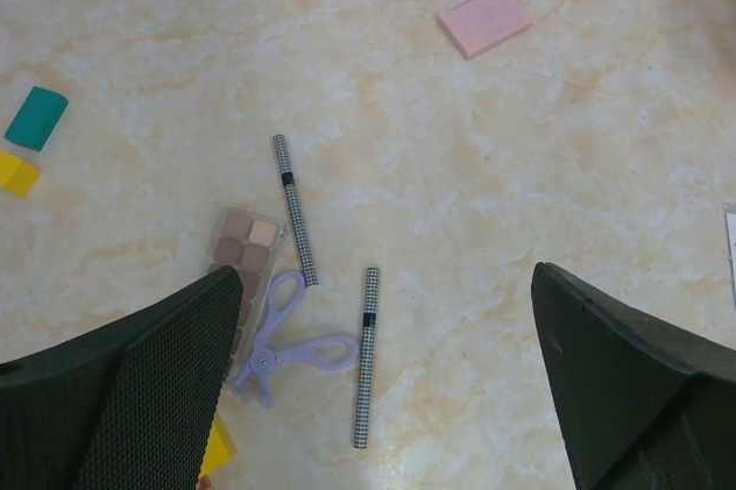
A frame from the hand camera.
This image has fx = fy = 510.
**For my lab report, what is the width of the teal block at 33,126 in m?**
0.029 meters, roughly.

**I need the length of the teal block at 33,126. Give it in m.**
0.051 meters, roughly.

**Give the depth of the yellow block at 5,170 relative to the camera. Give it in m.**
Close to 0.379 meters.

